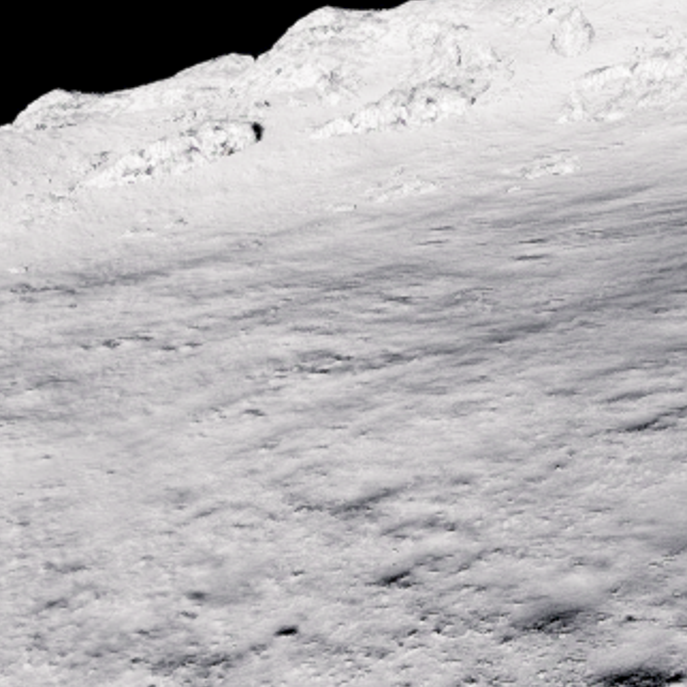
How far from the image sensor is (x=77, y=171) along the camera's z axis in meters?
53.4

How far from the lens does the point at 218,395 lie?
17103 mm

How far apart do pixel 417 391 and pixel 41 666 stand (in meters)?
8.00

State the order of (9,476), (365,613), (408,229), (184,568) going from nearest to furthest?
(365,613), (184,568), (9,476), (408,229)

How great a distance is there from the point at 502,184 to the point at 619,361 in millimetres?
28762

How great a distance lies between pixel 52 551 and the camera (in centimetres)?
1201

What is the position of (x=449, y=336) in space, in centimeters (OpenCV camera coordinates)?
(252, -8, 1630)

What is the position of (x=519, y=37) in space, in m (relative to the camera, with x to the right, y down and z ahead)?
(13.90, -23.04, 57.91)

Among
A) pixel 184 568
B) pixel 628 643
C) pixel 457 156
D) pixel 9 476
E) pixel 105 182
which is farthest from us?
pixel 105 182

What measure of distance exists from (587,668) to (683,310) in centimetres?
974

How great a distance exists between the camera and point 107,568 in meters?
10.7

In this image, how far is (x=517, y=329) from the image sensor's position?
15.3 meters

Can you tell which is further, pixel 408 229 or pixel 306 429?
pixel 408 229

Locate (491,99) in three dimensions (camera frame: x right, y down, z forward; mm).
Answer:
(10442, -16323, 50872)

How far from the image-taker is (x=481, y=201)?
3665 centimetres

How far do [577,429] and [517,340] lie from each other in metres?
4.84

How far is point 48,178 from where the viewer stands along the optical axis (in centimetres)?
5254

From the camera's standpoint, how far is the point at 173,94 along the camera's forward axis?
65.5 metres

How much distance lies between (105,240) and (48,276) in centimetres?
597

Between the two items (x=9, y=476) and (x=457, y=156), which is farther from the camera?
(x=457, y=156)

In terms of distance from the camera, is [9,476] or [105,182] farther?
[105,182]

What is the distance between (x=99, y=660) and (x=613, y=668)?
6.44m

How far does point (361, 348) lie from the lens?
1732cm
